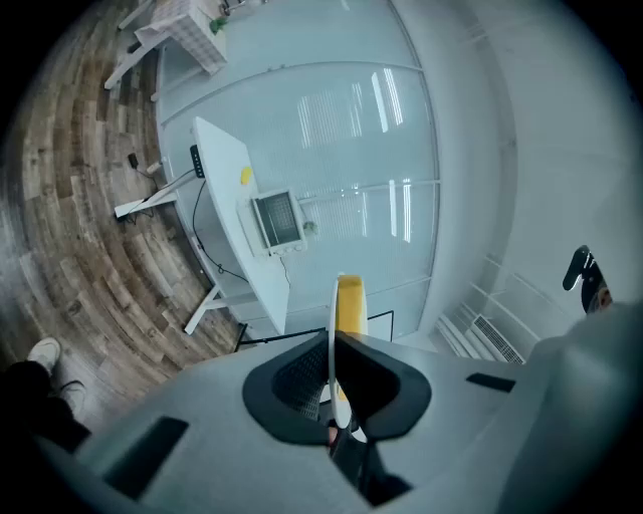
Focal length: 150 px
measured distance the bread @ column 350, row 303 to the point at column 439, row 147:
1.8 m
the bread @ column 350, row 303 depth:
0.1 m
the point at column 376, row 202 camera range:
1.3 m
